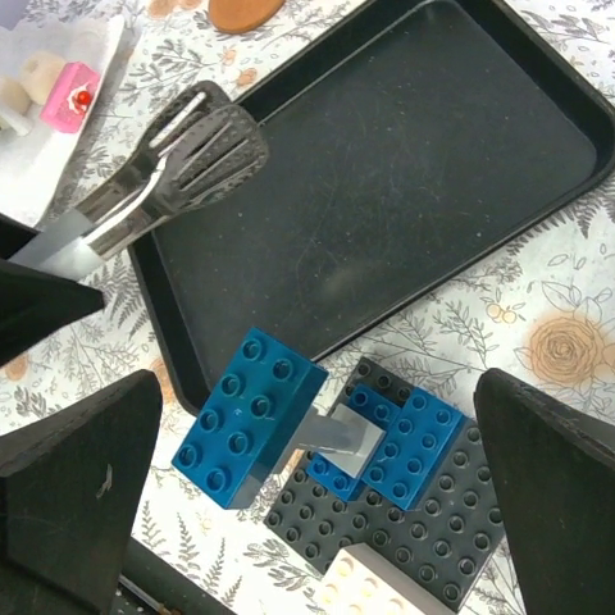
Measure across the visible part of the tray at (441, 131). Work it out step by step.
Actual size ≈ 34.1 cm
Opposite edges: (149, 305), (551, 49)
Apparent size = sqrt((551 - 149)^2 + (305 - 49)^2) = 477 px
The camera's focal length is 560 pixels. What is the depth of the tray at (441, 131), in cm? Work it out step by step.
Depth = focal length * actual size / apparent size = 560 * 34.1 / 477 = 40.0 cm
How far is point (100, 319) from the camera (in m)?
0.485
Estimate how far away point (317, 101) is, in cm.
45.7
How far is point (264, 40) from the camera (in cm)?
50.4
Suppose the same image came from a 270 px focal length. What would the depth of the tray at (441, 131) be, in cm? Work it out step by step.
Depth = focal length * actual size / apparent size = 270 * 34.1 / 477 = 19.3 cm
